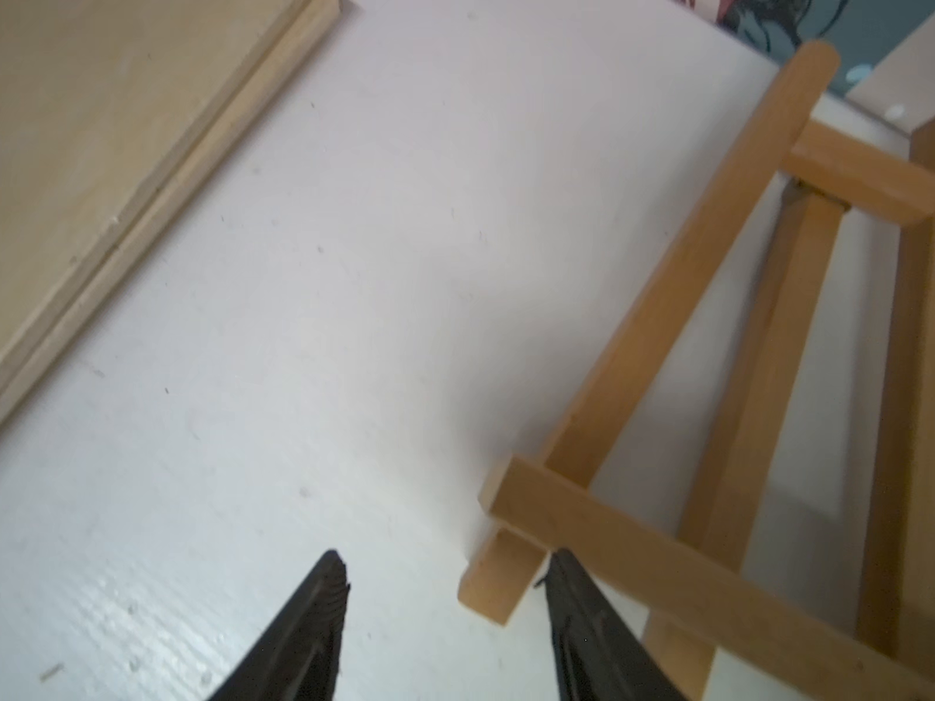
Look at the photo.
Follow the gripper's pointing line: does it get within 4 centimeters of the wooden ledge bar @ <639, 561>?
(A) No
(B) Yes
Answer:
(A)
